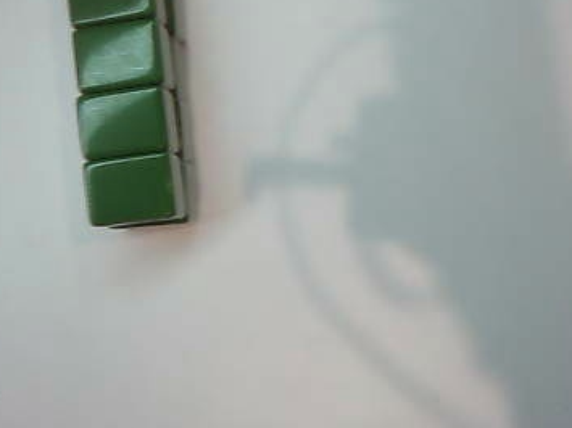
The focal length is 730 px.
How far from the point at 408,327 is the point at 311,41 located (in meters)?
0.160

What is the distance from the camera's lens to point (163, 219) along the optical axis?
0.357 metres

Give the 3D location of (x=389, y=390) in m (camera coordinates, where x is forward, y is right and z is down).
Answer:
(0.377, 0.053, 0.091)

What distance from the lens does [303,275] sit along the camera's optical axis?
1.270 ft

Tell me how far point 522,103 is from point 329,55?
4.06 inches

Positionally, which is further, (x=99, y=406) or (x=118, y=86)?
(x=99, y=406)

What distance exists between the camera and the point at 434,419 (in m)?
0.373

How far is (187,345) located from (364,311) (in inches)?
3.85

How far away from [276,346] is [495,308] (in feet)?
0.378

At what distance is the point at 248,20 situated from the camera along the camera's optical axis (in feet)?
1.301

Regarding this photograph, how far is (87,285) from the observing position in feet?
1.336

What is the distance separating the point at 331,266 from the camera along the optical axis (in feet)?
1.262

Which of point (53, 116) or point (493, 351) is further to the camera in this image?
point (53, 116)

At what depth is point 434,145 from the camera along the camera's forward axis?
1.239 ft

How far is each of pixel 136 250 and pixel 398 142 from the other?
0.506ft

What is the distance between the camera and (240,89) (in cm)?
39.6

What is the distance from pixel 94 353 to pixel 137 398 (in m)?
0.035

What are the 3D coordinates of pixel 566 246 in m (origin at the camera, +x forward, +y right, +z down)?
(0.365, 0.141, 0.017)

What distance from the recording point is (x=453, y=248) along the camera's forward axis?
0.374 metres

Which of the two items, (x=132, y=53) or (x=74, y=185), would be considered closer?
(x=132, y=53)

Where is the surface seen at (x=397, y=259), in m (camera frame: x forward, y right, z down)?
(0.379, 0.058, 0.024)
